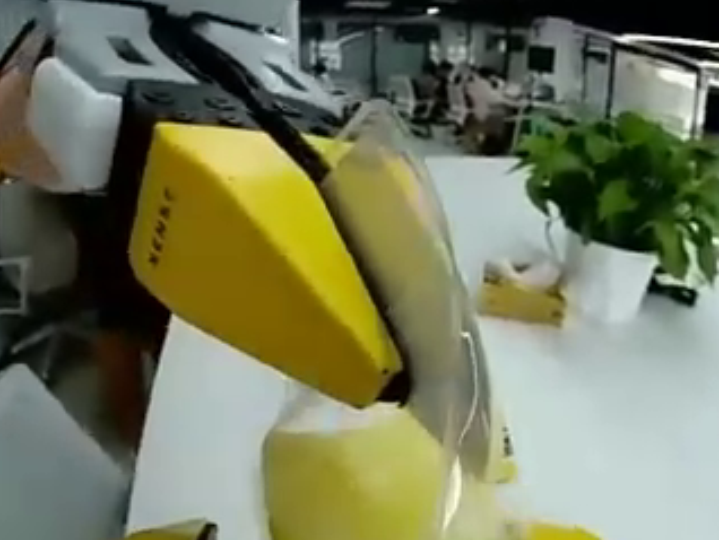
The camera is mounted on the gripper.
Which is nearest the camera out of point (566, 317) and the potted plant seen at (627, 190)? The potted plant seen at (627, 190) is closer to the camera.
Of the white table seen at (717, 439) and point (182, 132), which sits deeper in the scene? I'd go with the white table seen at (717, 439).
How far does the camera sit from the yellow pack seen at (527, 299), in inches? It's about 26.1 inches away.
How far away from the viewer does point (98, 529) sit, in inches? I'd say 13.0 inches.
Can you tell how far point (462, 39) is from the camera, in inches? I'd say 219.4 inches.
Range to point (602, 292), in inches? Its depth is about 25.6 inches.
